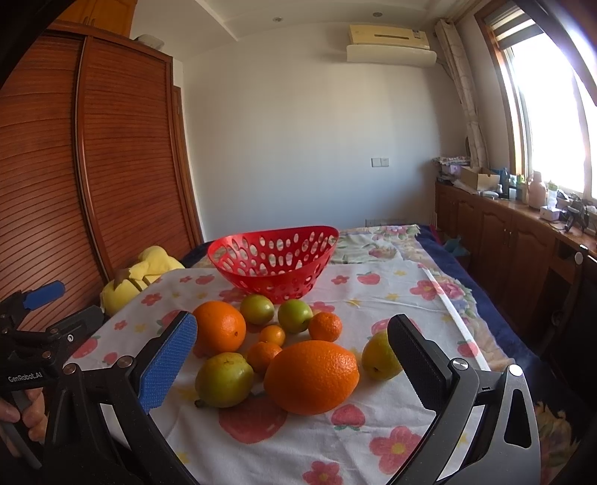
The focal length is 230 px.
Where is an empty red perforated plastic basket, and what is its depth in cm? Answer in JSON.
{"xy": [274, 261], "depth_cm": 53.3}
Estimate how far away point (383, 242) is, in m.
1.29
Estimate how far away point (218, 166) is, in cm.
222.5
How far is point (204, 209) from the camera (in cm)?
243.7
